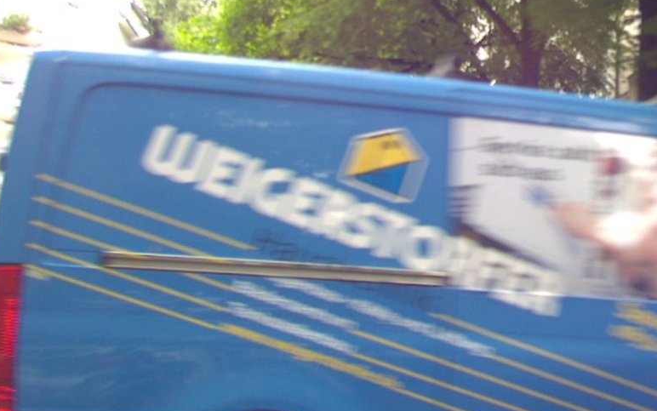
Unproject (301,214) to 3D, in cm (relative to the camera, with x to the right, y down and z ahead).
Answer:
(-11, 4, 368)

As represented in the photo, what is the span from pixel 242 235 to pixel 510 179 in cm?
117

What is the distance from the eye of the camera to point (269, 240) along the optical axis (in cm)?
364

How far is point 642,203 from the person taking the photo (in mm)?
3718

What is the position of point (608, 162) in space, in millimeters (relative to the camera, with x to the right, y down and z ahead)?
(1275, -199, 3752)

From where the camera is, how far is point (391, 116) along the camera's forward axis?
3763 millimetres

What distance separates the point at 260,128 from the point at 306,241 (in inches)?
19.7

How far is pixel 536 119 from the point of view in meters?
3.77

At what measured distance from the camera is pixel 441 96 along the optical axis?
378 cm

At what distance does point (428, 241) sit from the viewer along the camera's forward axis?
3.65 m

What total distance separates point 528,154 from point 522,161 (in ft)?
0.13

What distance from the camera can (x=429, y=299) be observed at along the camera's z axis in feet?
11.8

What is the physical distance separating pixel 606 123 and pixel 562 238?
587 millimetres

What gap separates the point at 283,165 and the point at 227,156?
229mm

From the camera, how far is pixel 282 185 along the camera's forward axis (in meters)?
3.69

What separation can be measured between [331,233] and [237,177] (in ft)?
1.48

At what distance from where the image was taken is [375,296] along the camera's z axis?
3596mm

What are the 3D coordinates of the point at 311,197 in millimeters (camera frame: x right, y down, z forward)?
(-64, -31, 3700)
